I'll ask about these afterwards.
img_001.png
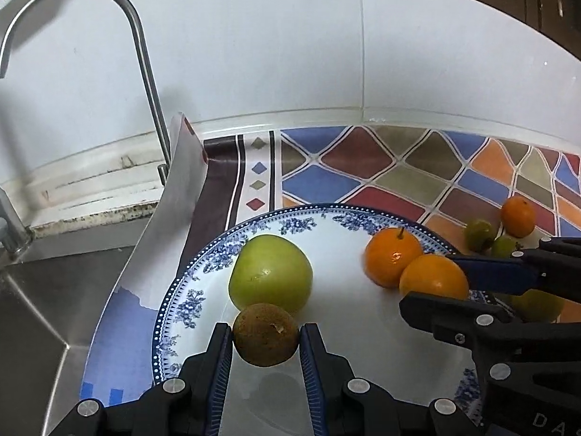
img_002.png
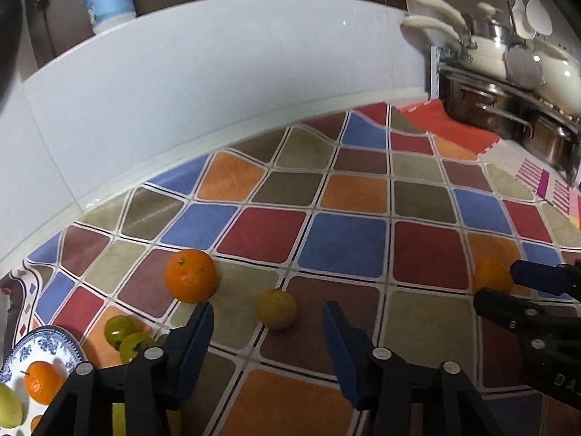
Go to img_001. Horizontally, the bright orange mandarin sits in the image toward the right.
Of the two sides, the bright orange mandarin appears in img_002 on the left.
